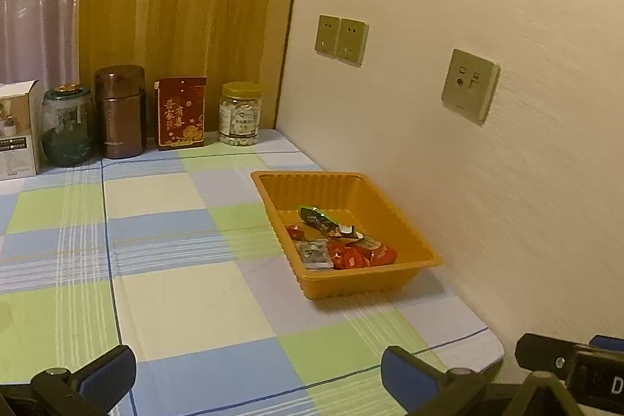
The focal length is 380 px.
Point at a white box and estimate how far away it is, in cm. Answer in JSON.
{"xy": [4, 133], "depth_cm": 59.3}
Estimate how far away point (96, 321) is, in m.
0.416
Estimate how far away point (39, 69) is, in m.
1.256
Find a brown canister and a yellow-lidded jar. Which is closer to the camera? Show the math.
Brown canister: at (120, 112), depth ≈ 71.0 cm
Yellow-lidded jar: at (240, 112), depth ≈ 81.6 cm
Compare the depths: 71.0 < 81.6
Closer: brown canister
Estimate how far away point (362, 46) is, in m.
0.604
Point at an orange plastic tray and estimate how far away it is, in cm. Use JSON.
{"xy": [391, 201], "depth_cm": 58.5}
